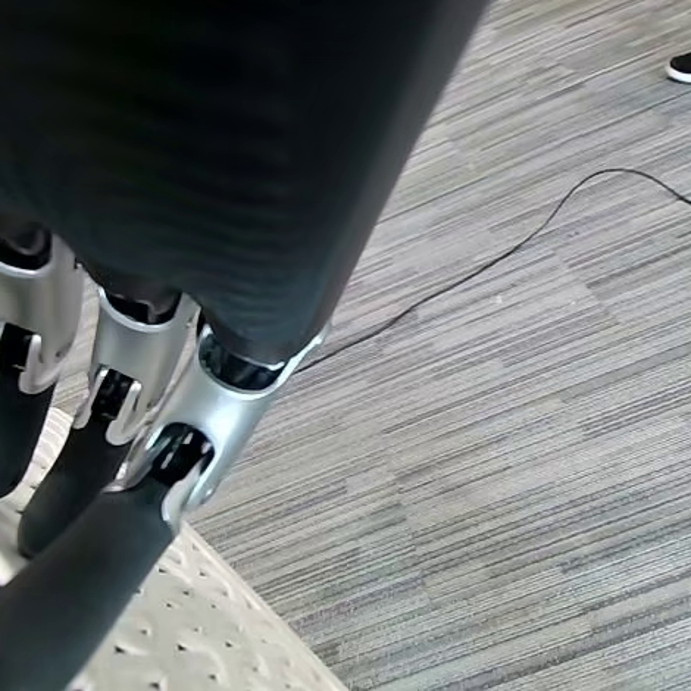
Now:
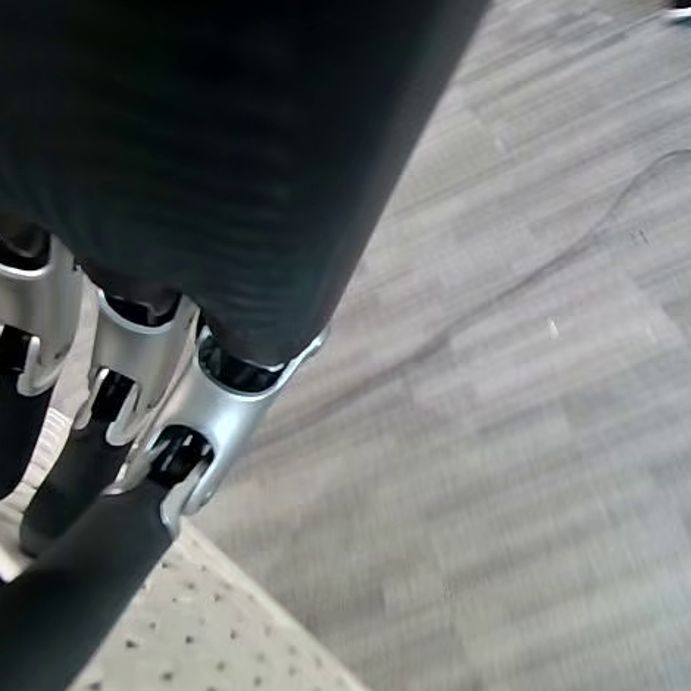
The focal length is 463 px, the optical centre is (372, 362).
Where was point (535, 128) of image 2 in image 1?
[504, 153]
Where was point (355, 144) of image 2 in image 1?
on the gripper
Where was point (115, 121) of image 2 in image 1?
on the gripper
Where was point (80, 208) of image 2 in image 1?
on the gripper
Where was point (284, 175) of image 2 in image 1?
on the gripper
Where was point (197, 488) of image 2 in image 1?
on the gripper
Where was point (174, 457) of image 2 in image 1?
on the gripper
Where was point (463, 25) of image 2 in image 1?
on the gripper
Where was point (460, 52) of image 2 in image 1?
on the gripper
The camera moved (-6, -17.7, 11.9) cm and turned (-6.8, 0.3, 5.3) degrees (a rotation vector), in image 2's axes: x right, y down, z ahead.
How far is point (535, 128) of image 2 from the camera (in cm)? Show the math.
Same point in image 1: (504, 153)
Lens distortion: small
With the camera's turn undone = (504, 153) rotated by (6.8, -0.3, -5.3) degrees = (486, 71)
Parallax in y = 71 - 128 = -57 px
Pixels from centre = 71 - 362 = -291 px
Depth = (focal length × move down - pixels from centre × move ahead) / parallax = (463 × (-17.7) - (-291) × 11.9) / (-57) = (-8195.1 - (-3462.9)) / (-57) = -4732.2 / (-57) = 83.0 cm
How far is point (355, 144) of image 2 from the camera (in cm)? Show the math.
Same point in image 1: it moves with the camera, so can't triangulate
Estimated depth ≈ 5.3 cm
